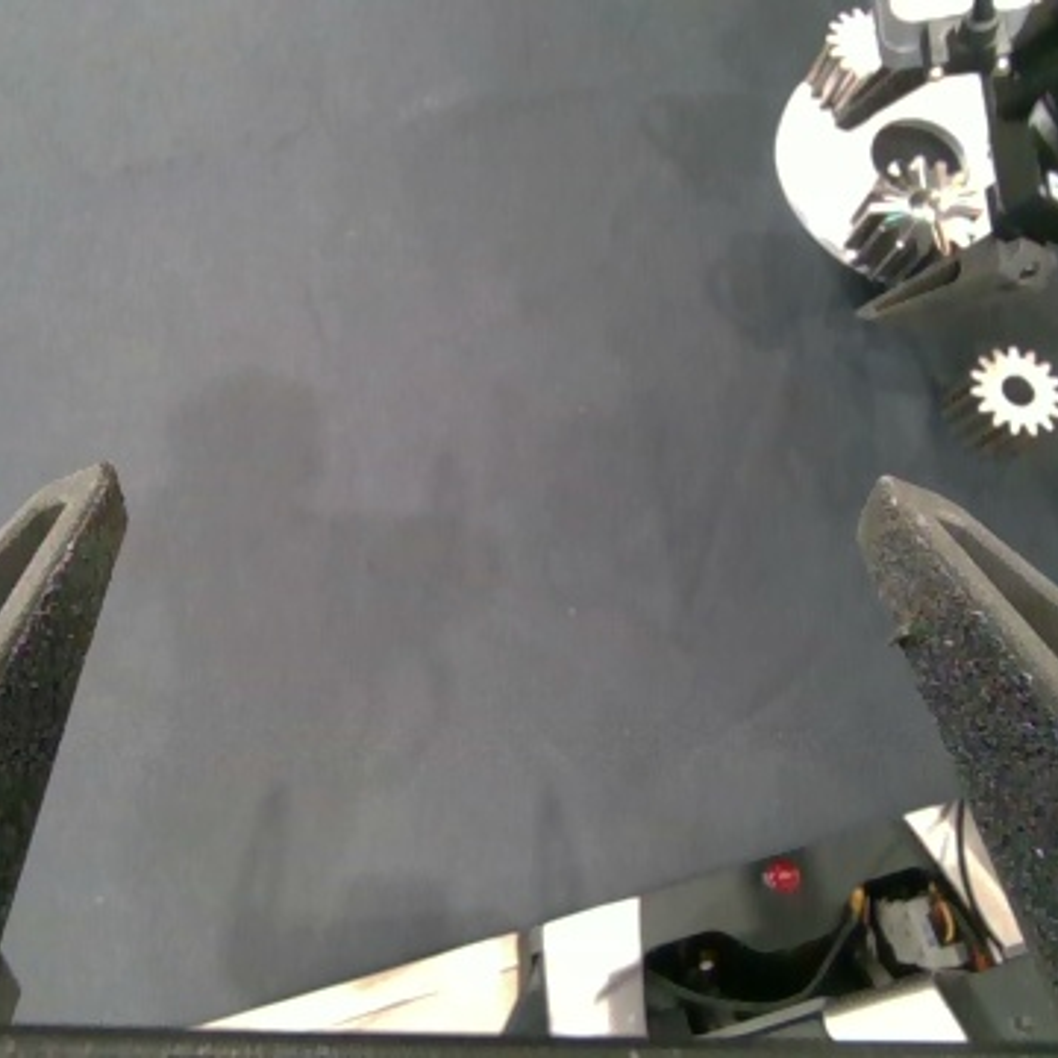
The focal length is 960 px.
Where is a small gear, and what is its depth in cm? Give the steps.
Pixel: (1006, 409)
Opposite edges: (968, 442), (1047, 363)
Span in the image = sqrt((1047 - 968)**2 + (442 - 363)**2) = 112 px
Physical span ~ 4.6 cm
Distance = focal length * physical span / span in the image = 960 * 4.6 / 112 = 39.4 cm
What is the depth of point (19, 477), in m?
0.403
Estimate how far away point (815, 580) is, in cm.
40.7
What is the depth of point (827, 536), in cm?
41.3
